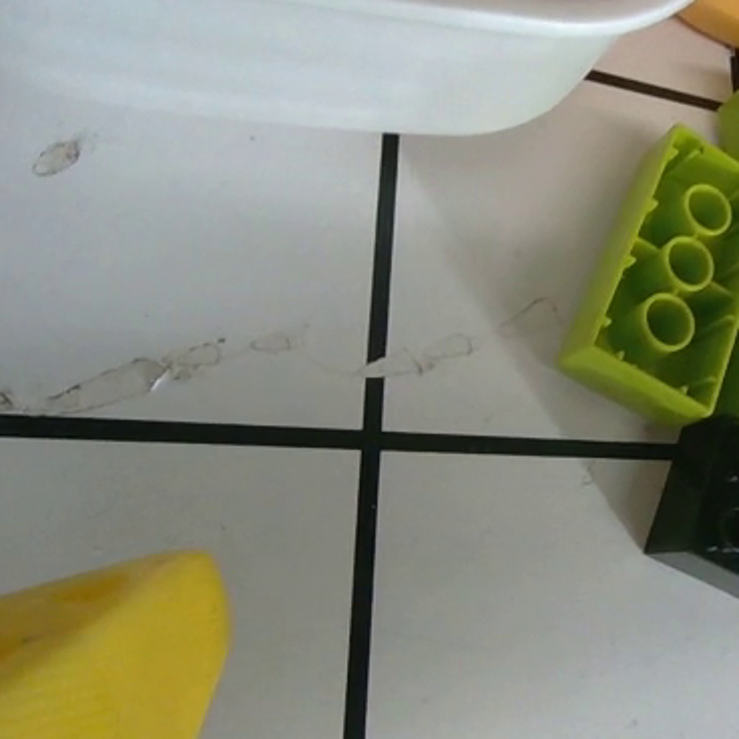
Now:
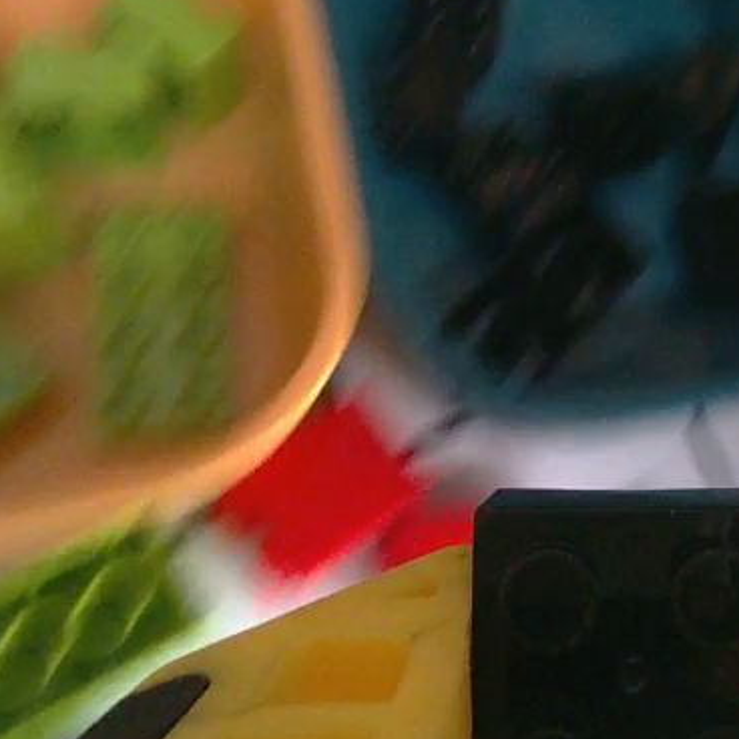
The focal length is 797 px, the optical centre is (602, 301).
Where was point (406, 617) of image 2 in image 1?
on the gripper
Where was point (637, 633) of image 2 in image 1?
out of view
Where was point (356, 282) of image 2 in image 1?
out of view
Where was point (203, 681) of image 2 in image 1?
on the gripper
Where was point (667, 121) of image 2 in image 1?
out of view
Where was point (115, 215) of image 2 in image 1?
out of view
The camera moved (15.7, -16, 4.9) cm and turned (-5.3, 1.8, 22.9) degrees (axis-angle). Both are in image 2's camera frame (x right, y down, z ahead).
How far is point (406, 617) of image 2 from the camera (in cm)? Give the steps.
Same point in image 1: it moves with the camera, so can't triangulate
Depth ≈ 7.4 cm
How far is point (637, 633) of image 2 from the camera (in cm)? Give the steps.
Same point in image 1: out of view, so can't triangulate
Depth ≈ 7.5 cm
